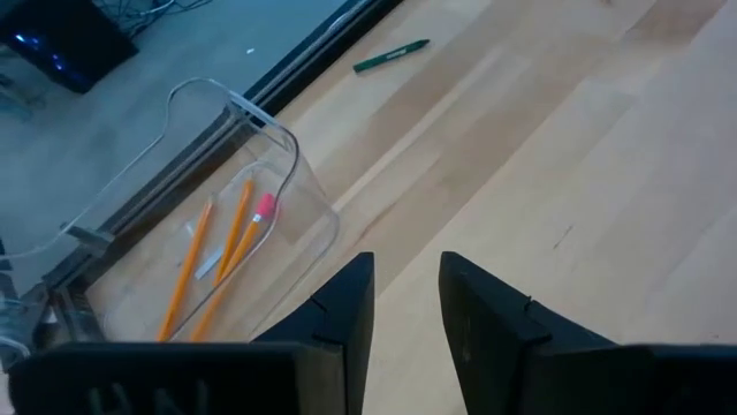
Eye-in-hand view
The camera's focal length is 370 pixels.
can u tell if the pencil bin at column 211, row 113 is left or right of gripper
With the gripper as reference, the pencil bin sits to the left.

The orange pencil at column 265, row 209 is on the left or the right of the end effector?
Measured against the claw, the orange pencil at column 265, row 209 lies left.

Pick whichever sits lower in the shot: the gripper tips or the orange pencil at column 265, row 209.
The gripper tips are lower in the shot.

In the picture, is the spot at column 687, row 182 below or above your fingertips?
In the picture, the spot at column 687, row 182 is above the fingertips.

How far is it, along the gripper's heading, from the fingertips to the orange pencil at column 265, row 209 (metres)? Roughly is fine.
The orange pencil at column 265, row 209 lies ahead of the gripper tips, along the gripper axis, by 0.25 m.

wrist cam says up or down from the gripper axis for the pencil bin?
To point right at the pencil bin, the image-frame shift for the gripper is up.

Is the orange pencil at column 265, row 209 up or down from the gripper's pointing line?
For pointing at the orange pencil at column 265, row 209, the required vertical shift in the gripper's frame is down.

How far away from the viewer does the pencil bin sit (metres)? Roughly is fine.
Relative to the camera, the pencil bin sits at a depth of 0.42 m.

